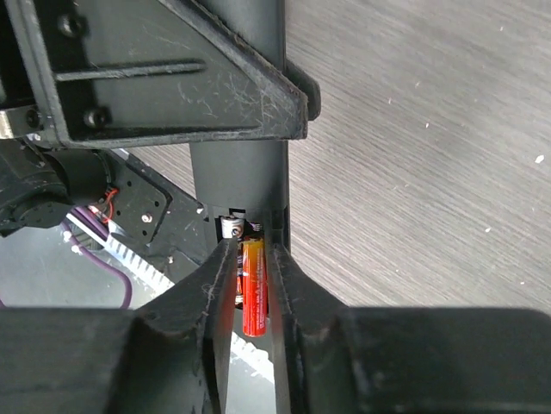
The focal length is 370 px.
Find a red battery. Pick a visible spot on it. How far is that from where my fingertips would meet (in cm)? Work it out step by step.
Where the fingertips would meet: pixel (250, 250), depth: about 14.9 cm
Red battery: pixel (255, 259), depth: about 15.5 cm
Ahead = object depth - fingertip depth = 15.5 - 14.9 = 0.6 cm
Right of the fingertips: about 0.2 cm
Down from the fingertips: about 0.4 cm
Total distance = sqrt(ahead^2 + right^2 + down^2) = sqrt(0.6^2 + 0.2^2 + 0.4^2) = 0.7 cm
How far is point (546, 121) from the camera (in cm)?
26.0
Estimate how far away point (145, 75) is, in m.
0.124
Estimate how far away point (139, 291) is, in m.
0.446
